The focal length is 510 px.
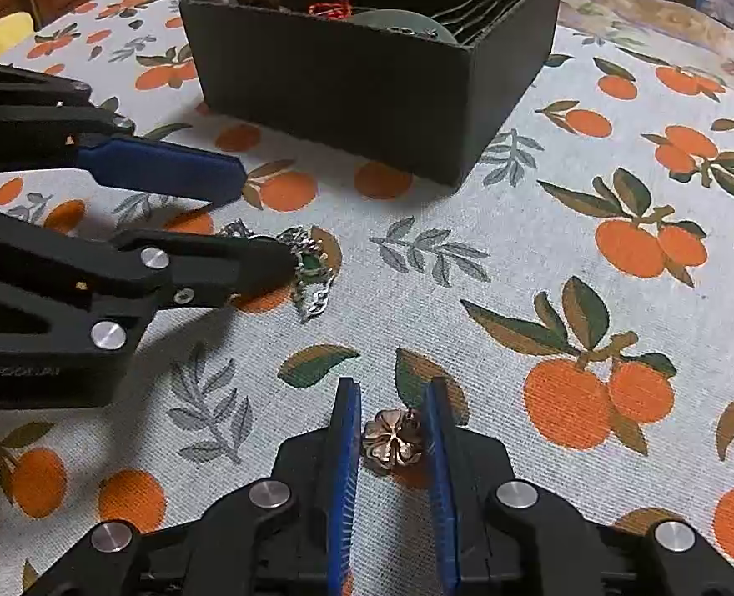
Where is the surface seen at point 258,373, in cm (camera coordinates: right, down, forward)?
(-3.0, 2.1, 14.0)

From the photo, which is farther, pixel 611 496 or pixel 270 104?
pixel 270 104

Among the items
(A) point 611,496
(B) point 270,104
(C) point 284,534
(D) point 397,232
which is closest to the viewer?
(C) point 284,534

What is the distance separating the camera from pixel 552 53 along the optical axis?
24.1 centimetres

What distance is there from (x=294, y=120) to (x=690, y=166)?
17.1 cm

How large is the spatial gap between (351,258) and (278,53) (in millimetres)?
83

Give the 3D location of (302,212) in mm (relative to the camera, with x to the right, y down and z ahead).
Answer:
(-23, -29, 177)

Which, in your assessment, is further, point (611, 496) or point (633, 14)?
point (633, 14)

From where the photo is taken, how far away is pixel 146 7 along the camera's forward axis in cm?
32.6

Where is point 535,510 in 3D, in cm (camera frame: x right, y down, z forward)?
(2.7, 3.5, 7.6)

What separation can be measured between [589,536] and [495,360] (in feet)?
0.234

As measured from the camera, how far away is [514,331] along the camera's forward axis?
0.144 metres

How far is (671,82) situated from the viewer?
22.3 centimetres

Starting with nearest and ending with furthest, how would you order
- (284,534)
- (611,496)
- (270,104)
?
(284,534) → (611,496) → (270,104)

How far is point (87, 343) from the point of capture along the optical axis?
8.5 centimetres

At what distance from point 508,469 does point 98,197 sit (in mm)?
185

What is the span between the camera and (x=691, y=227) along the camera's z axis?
0.164 meters

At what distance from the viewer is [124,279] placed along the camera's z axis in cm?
10.2

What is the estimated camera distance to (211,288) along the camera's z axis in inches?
5.07

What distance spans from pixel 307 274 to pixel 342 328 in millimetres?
23

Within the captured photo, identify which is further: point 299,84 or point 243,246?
point 299,84

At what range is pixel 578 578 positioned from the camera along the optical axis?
6.1cm
